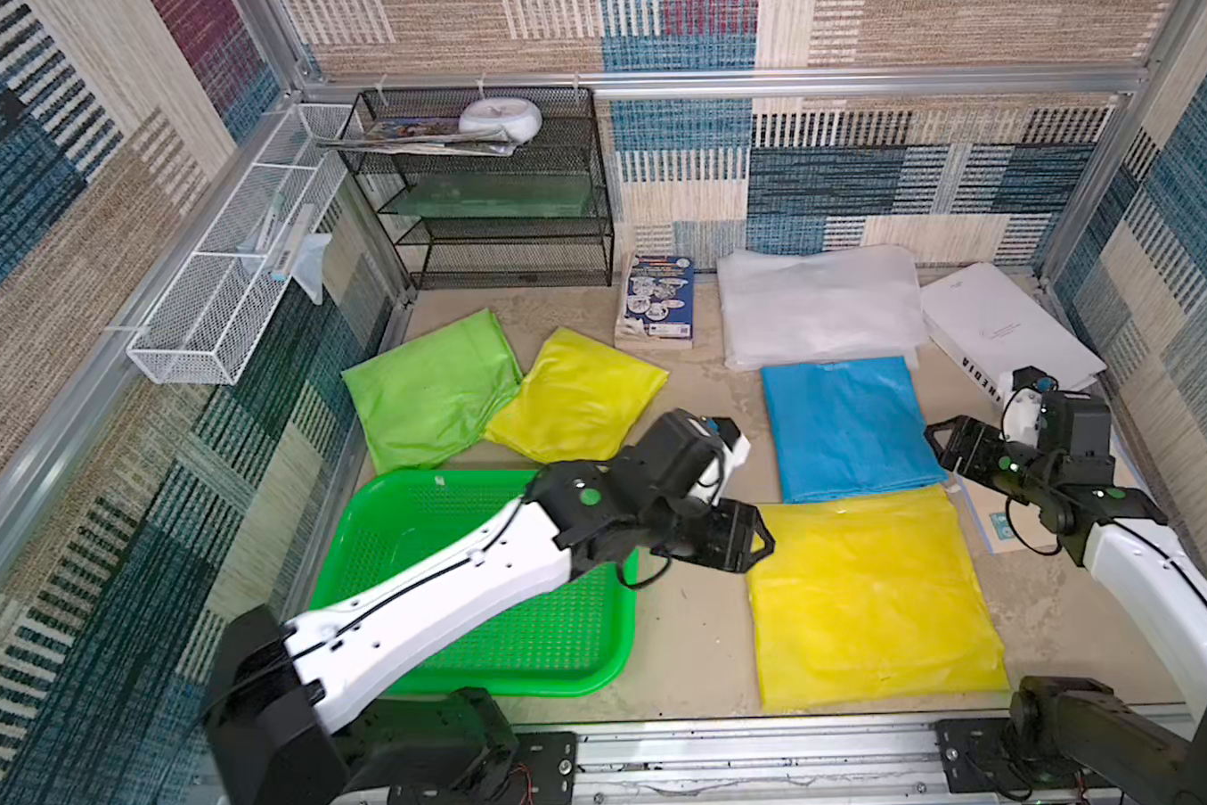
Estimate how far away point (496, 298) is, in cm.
120.6
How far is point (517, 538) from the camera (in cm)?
49.7
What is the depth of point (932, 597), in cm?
85.5
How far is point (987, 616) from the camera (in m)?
0.840
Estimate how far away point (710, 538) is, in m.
0.646
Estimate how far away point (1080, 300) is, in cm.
118.1
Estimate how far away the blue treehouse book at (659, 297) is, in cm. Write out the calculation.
Actual size ≈ 12.3 cm
Edge pixels: (623, 297), (695, 297)
Apparent size = 695 - 623 = 72 px
Focal length ≈ 680 px
Depth = focal length · actual size / apparent size = 680 · 12.3 / 72 = 116.2 cm
